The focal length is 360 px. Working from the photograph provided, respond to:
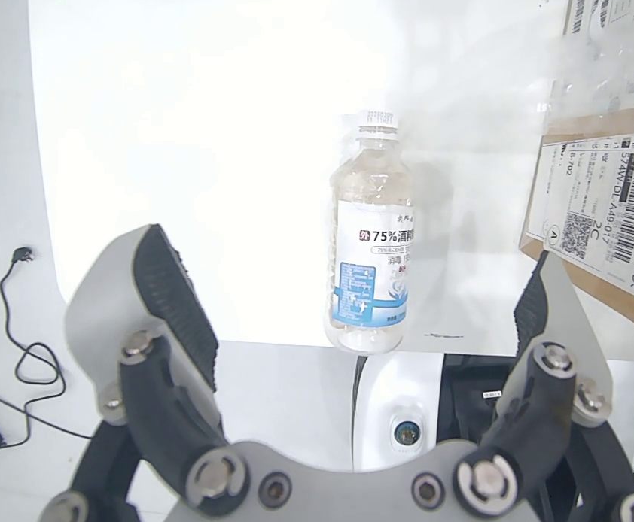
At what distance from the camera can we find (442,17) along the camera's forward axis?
253mm

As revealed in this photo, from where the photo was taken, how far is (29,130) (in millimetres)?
924

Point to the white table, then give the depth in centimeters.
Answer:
[204, 24], 27.2 centimeters

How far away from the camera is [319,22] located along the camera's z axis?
0.264 metres

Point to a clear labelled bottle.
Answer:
[369,244]

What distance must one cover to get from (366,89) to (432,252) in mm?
147

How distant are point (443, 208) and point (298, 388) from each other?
0.888 meters

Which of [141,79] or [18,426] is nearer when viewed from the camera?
[141,79]

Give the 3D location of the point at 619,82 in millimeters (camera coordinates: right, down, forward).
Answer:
(176, -104, 181)

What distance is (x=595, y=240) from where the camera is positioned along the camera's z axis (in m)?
0.190

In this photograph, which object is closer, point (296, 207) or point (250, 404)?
point (296, 207)

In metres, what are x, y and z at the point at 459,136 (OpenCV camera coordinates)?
(0.116, -0.101, 0.276)

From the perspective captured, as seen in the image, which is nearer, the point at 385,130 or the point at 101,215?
the point at 385,130

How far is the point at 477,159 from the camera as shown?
0.280 metres

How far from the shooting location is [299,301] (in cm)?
33.7

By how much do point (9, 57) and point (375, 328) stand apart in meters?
1.151

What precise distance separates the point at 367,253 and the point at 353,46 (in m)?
0.163

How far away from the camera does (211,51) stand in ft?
0.911

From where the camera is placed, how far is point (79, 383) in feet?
3.657
